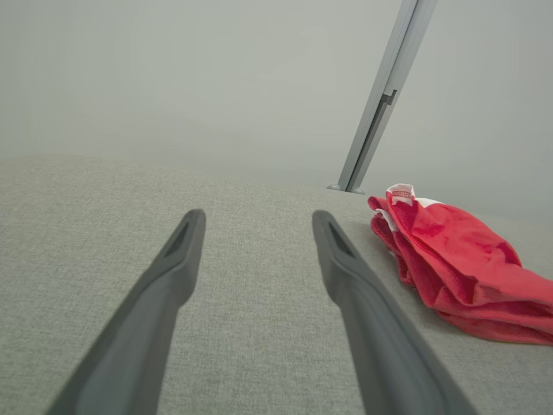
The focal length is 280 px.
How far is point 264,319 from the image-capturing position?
224mm

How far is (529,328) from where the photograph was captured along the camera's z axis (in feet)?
0.822

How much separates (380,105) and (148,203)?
59.9 cm

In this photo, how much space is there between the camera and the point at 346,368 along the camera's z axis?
206 millimetres

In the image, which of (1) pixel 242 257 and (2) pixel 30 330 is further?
(1) pixel 242 257

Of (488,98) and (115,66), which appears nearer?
(115,66)

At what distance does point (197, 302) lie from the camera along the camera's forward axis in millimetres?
224

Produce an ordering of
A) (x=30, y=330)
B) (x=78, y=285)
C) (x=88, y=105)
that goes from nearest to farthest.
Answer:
(x=30, y=330), (x=78, y=285), (x=88, y=105)

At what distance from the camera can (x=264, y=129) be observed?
695 millimetres

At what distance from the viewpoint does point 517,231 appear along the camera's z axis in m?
0.450

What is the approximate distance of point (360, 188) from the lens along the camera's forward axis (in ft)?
2.601

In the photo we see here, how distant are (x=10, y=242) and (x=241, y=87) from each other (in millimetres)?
530

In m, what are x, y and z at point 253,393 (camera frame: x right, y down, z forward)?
(-0.014, 0.117, 0.180)

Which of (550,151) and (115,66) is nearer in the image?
(115,66)

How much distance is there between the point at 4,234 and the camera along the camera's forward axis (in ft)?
0.816

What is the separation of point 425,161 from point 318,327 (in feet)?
2.222

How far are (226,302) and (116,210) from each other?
17.3 cm

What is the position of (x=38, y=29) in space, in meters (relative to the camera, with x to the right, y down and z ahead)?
(-0.515, -0.387, 0.563)

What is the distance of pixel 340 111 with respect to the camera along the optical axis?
680 millimetres

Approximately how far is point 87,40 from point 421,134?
2.660 ft

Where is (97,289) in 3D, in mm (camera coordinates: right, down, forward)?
(-142, 64, 219)

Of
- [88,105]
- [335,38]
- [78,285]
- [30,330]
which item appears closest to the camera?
[30,330]

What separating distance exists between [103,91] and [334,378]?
0.739 meters
